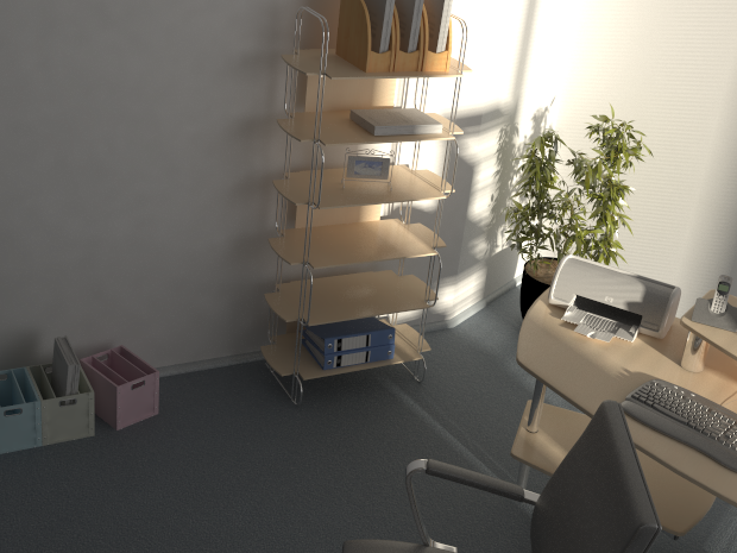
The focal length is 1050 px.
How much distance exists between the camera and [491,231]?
511 cm

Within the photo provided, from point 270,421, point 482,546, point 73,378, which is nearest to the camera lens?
point 482,546

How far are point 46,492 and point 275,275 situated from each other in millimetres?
1286

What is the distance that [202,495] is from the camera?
3.78 m

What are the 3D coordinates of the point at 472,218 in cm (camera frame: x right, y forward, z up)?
(48, 489, 27)

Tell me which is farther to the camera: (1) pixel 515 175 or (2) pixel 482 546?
(1) pixel 515 175

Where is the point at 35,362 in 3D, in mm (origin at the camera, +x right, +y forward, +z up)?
(-1272, 4173, -327)

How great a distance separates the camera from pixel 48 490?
373 cm

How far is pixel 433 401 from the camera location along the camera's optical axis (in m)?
4.46

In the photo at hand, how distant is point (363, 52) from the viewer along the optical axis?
3.82 metres

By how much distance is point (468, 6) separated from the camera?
171 inches

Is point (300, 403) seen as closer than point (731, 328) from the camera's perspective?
No

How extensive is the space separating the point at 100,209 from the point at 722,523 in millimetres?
2607

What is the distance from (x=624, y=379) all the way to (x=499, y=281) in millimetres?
2105

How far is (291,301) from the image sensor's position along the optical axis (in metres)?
4.32

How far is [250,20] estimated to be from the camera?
394 cm

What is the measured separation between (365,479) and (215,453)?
57 cm

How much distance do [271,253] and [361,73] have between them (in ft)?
3.18

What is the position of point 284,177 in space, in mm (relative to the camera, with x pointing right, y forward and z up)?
(-324, 4150, 385)

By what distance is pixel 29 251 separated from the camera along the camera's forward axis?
396cm

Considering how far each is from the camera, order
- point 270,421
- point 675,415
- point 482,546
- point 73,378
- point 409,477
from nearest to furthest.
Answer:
point 409,477, point 675,415, point 482,546, point 73,378, point 270,421

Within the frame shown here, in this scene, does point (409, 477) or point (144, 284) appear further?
point (144, 284)

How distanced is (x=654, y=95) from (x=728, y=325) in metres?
1.89
